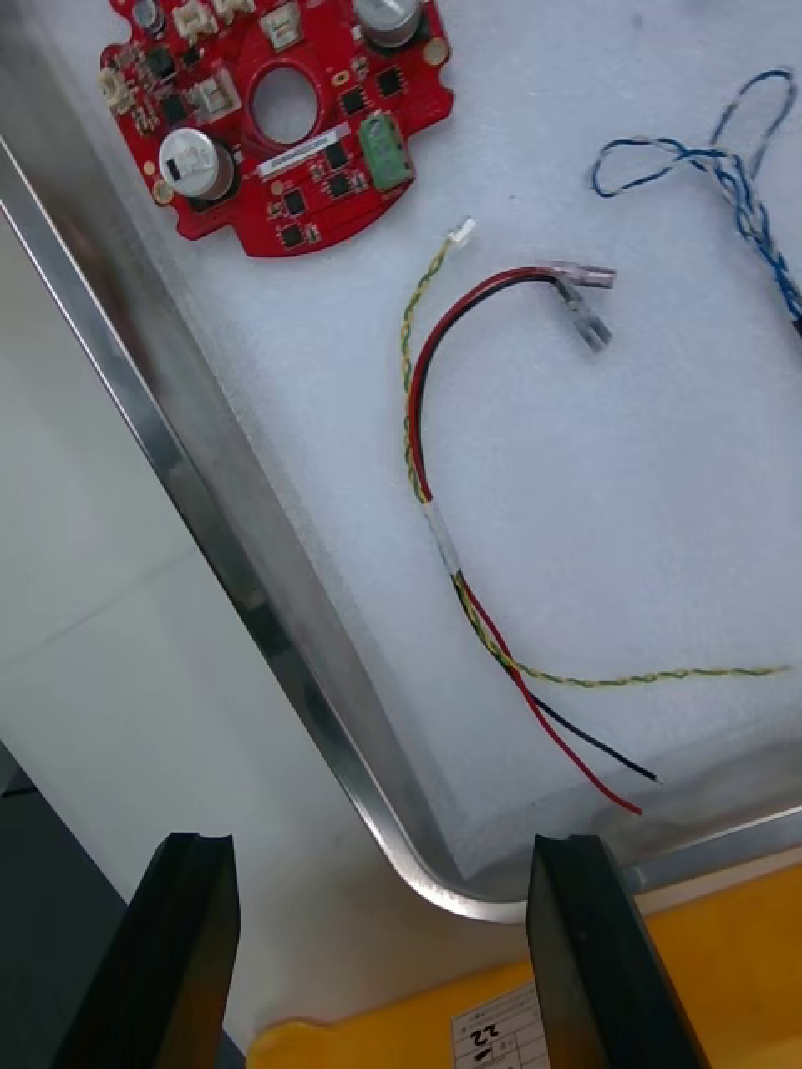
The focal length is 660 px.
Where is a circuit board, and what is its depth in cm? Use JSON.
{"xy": [184, 97], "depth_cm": 17.8}
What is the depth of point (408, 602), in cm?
21.6
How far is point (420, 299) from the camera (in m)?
0.193
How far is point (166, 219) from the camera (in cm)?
19.6
